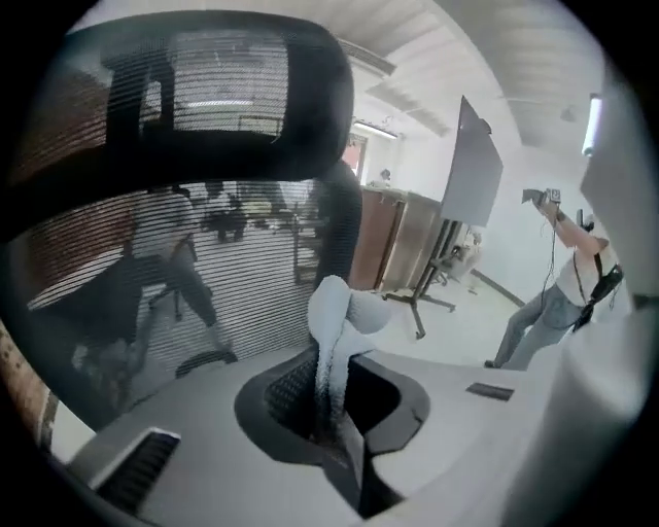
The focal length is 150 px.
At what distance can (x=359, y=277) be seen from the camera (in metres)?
1.200

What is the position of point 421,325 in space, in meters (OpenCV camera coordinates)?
(0.718, 0.509, 1.057)

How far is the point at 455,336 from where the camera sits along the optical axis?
1058 millimetres

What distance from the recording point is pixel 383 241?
108.6cm

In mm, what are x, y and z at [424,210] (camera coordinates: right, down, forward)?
(701, -370, 1011)

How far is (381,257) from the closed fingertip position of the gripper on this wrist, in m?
1.125

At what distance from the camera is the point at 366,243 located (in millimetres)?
1056

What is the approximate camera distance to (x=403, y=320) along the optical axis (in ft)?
3.831

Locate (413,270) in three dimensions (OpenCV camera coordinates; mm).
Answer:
(770, 88, 1324)

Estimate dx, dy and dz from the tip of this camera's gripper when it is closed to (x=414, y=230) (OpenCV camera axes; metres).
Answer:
(0.630, -0.284, 0.963)

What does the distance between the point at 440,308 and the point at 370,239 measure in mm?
1091

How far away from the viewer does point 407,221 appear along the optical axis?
1.010 m

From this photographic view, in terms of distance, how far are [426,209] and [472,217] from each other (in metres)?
0.329

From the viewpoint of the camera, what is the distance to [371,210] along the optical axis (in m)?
0.939

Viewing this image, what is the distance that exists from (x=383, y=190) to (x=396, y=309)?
977mm

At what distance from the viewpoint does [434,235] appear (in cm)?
115.5

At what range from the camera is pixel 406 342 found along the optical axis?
1.001 meters

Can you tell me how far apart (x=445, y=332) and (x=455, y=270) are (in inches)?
22.52

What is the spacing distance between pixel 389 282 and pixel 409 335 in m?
0.461

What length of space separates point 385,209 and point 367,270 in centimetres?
47.4
